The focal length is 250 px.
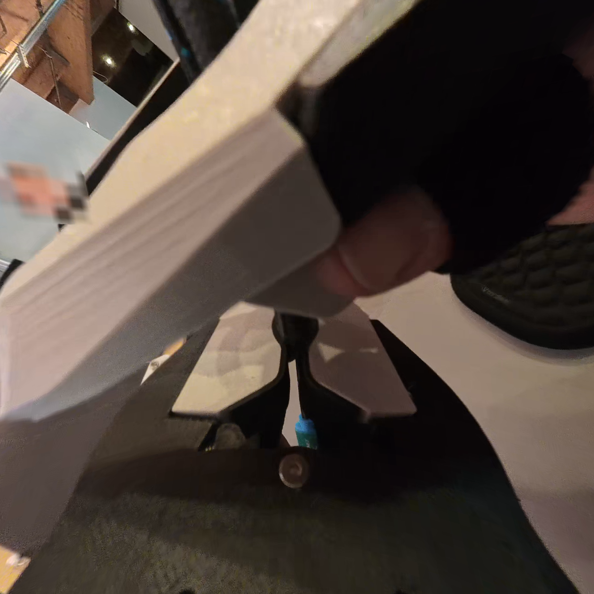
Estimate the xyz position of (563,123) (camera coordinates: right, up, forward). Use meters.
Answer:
(0.034, 0.022, 0.032)

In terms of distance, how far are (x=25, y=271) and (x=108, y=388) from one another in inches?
14.51

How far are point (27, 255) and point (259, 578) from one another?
4.744 m

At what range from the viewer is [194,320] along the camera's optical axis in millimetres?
36

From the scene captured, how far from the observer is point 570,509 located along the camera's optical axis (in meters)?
0.153

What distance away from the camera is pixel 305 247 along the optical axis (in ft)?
0.106

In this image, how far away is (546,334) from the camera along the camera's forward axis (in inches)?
7.06

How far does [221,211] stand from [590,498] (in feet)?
0.841

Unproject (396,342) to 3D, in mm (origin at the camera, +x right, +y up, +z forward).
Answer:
(34, -15, 84)

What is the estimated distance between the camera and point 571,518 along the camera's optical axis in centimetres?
15.2

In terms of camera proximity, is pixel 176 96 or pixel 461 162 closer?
pixel 461 162

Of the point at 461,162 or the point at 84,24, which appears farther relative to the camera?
the point at 84,24

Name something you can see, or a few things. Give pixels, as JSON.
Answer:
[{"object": "thin black cable", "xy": [300, 385]}]

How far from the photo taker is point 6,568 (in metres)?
0.276

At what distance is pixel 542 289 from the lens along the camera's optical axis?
0.615ft

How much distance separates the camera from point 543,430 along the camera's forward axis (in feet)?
0.568

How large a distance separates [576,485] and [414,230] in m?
0.232

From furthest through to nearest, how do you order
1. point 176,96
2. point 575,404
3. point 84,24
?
point 84,24
point 575,404
point 176,96
